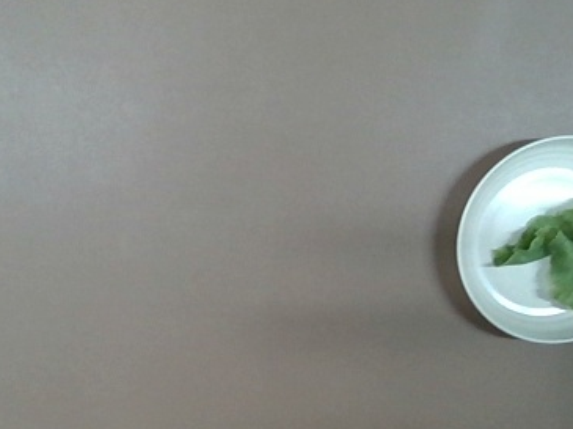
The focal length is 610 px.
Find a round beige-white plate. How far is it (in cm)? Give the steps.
Pixel: (553, 175)
Edge pixels: (561, 137), (561, 341)
Size in pixels = 341 − 137 = 204 px
True size ≈ 19.6 cm
Depth = focal length × true size ÷ size in pixels = 610 × 19.6 ÷ 204 = 58.6 cm
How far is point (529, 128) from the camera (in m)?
0.579
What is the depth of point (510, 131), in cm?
57.9
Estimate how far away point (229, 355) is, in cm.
61.0
